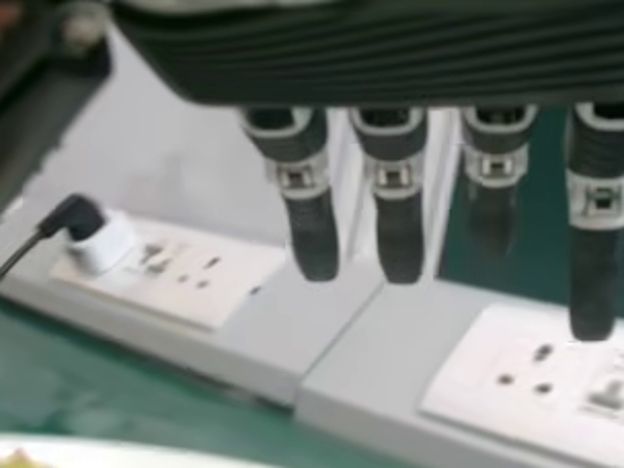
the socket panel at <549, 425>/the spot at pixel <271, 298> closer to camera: The socket panel at <549, 425>
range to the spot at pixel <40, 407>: 51 cm
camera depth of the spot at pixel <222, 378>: 53 cm
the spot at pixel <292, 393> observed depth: 49 cm
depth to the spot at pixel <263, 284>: 56 cm
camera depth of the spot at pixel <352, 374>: 46 cm
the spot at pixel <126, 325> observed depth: 59 cm
